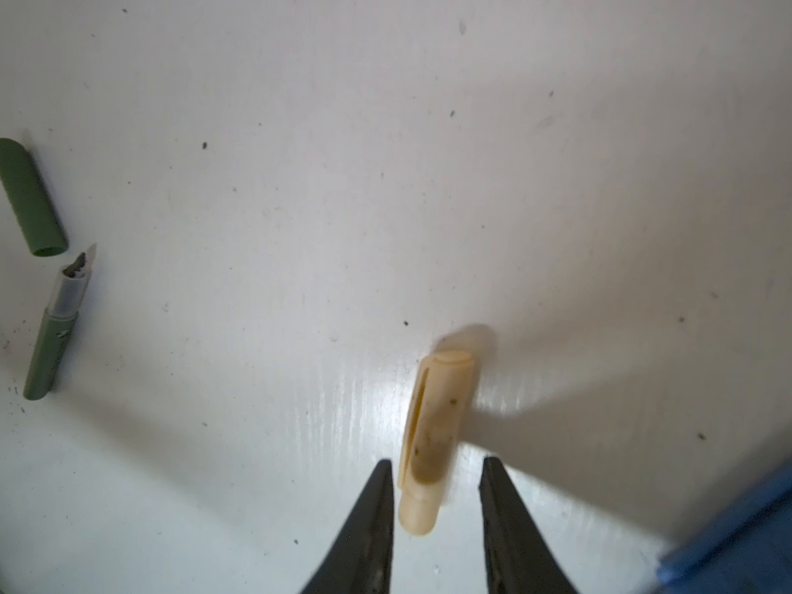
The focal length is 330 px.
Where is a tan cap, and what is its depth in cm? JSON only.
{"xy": [436, 427], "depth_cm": 9.9}
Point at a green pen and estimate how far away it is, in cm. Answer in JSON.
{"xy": [53, 329], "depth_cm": 17.6}
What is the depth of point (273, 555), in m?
0.151
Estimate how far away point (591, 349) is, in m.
0.089
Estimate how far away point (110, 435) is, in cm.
18.8
